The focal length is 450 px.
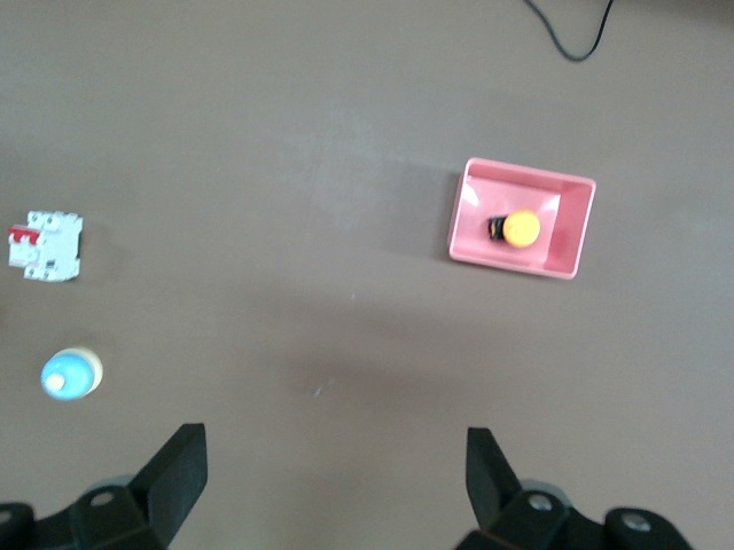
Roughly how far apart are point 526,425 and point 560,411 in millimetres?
47

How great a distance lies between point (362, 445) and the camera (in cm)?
59.1

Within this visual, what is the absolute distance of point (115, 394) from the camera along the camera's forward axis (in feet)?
1.92

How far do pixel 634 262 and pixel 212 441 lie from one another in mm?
599

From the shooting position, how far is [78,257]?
561 mm

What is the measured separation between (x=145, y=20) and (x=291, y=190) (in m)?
0.27

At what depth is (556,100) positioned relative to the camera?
1.762ft

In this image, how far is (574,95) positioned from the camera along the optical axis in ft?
1.76

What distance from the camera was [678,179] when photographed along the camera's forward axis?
54.8cm

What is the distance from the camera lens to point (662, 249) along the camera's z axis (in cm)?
56.0

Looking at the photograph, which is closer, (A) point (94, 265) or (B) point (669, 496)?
(A) point (94, 265)

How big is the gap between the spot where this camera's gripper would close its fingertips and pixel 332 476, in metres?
0.48

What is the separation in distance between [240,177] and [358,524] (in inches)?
19.26

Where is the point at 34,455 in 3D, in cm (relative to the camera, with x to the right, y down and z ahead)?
(-45.3, 24.2, 59.4)

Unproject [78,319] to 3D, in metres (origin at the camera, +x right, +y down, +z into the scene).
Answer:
(-0.378, 0.055, 0.571)

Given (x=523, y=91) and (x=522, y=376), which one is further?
(x=522, y=376)

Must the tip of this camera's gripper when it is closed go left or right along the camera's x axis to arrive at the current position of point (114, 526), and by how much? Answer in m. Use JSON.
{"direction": "left", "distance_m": 0.046}

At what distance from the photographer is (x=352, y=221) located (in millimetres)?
556

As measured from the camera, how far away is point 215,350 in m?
0.58

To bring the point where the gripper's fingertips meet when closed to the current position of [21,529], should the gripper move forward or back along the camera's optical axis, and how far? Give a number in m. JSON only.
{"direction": "back", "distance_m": 0.067}

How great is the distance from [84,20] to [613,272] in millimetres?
720

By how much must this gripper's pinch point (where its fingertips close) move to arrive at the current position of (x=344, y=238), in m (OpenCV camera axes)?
(-0.021, -0.107, 0.395)

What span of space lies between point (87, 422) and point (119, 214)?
282 mm

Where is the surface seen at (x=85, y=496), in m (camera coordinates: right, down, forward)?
(-0.068, 0.053, 0.105)

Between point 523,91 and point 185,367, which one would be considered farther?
point 185,367
